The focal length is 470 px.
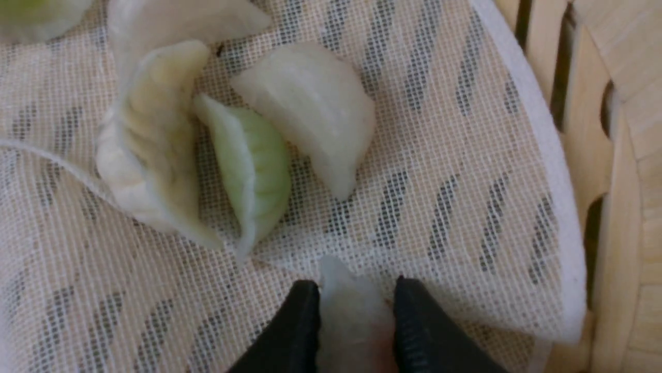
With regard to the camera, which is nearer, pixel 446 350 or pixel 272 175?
pixel 446 350

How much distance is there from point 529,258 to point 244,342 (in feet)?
0.25

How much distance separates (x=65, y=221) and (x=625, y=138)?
15.1 cm

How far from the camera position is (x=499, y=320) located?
0.12 meters

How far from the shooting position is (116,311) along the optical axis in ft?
0.40

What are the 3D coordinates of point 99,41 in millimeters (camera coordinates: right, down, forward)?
(-70, -45, 137)

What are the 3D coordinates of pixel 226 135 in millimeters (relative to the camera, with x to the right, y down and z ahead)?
(-27, -14, 113)

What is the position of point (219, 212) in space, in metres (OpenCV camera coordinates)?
(-0.032, 0.005, 0.125)

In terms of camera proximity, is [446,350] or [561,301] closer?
[446,350]

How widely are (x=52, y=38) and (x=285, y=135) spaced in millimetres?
78

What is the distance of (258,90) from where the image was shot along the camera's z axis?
11.9 centimetres

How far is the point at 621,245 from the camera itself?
0.12 m

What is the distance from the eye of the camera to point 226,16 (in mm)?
130

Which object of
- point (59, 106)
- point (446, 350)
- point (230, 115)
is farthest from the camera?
point (59, 106)

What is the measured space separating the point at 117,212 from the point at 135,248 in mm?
11

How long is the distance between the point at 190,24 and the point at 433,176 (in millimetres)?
78

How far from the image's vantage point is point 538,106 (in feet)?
0.42

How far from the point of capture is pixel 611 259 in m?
0.12

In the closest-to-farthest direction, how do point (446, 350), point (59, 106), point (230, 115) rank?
point (446, 350) → point (230, 115) → point (59, 106)

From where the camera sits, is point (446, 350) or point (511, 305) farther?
point (511, 305)

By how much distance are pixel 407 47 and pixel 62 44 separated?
10.0cm

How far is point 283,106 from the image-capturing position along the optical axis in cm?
11.6

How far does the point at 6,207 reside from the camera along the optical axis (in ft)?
0.42
